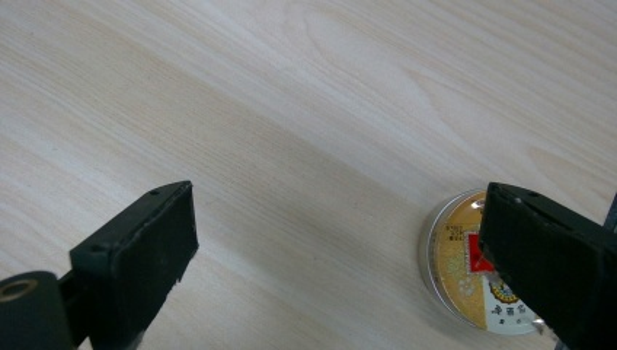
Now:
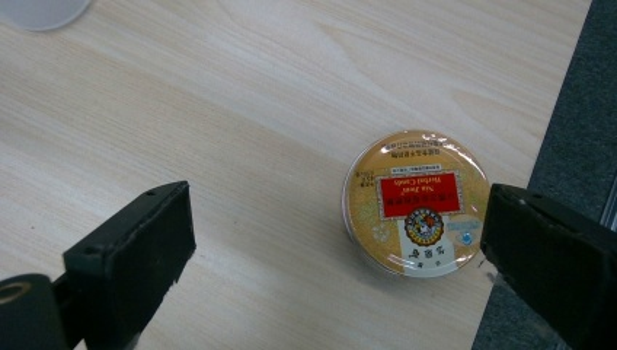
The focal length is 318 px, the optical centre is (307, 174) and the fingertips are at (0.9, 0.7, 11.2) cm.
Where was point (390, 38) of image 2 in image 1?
[472, 90]
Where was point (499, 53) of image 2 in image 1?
[574, 114]
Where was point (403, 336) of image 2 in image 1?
out of view
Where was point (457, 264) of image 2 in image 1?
[535, 325]
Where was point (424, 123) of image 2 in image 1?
[500, 176]
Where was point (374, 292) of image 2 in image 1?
[443, 338]
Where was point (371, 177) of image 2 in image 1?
[460, 231]
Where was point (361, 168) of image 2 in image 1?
[451, 222]
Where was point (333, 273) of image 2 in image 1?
[406, 316]
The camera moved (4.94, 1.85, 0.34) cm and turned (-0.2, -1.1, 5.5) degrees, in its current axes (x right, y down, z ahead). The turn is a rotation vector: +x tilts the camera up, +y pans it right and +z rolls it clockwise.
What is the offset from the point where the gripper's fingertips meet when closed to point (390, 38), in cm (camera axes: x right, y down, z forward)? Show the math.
Same point in image 1: (472, 90)
Lens distortion: small
Corrected for the turn = (472, 90) rotated by (0.2, 1.1, -5.5) degrees = (471, 72)
Parallax in x = 471 − 390 = 81 px
Pixels from centre = 471 − 307 = 164 px
Depth = (focal length × move right − pixels from centre × move ahead) / parallax = (318 × 4.94 − 164 × 0.34) / 81 = (1570.92 − 55.76) / 81 = 1515.16 / 81 = 18.7 cm
Right of the camera = (x − centre x) × depth / focal length = (390 − 307) × 18.7 / 318 = 4.9 cm
Down from the camera = (y − centre y) × depth / focal length = (38 − 174) × 18.7 / 318 = -8.0 cm
Offset = (right, down, depth) − fingertips = (4.9, -8.0, 18.7) − (0.9, 0.7, 11.2) = (4.0, -8.7, 7.5) cm
Is that point where the fingertips would close? no
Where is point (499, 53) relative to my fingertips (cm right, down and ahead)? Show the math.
Same point in image 1: (574, 114)
Lens distortion: small
Corrected for the turn = (574, 114) rotated by (0.2, 1.1, -5.5) degrees = (578, 86)
Parallax in x = 578 − 499 = 79 px
Pixels from centre = 578 − 307 = 271 px
Depth = (focal length × move right − pixels from centre × move ahead) / parallax = (318 × 4.94 − 271 × 0.34) / 79 = (1570.92 − 92.14) / 79 = 1478.78 / 79 = 18.7 cm
Right of the camera = (x − centre x) × depth / focal length = (499 − 307) × 18.7 / 318 = 11.3 cm
Down from the camera = (y − centre y) × depth / focal length = (53 − 174) × 18.7 / 318 = -7.1 cm
Offset = (right, down, depth) − fingertips = (11.3, -7.1, 18.7) − (0.9, 0.7, 11.2) = (10.4, -7.8, 7.5) cm
Is that point where the fingertips would close? no
